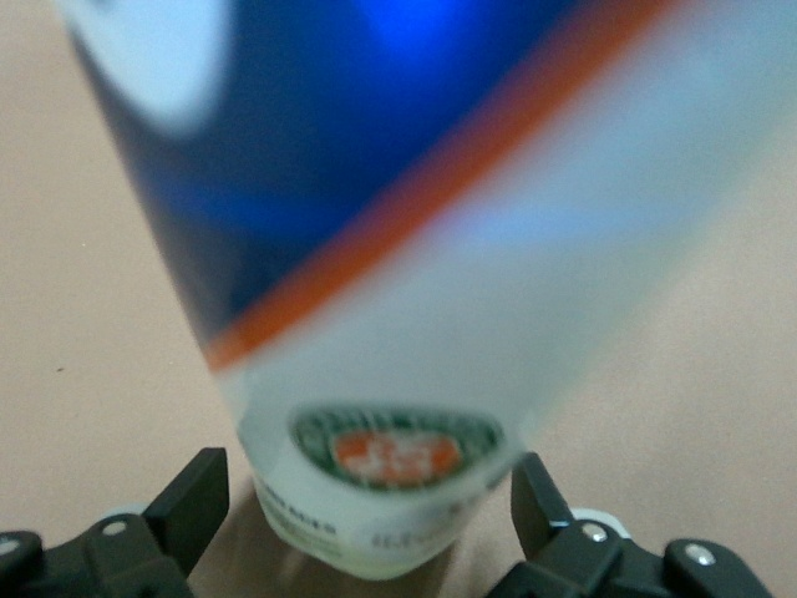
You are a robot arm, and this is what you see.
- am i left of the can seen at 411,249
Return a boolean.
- True
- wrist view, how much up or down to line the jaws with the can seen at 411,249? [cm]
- Up 7.9 centimetres.
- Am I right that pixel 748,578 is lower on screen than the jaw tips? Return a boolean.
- True.
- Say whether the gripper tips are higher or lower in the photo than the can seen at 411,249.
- Lower.
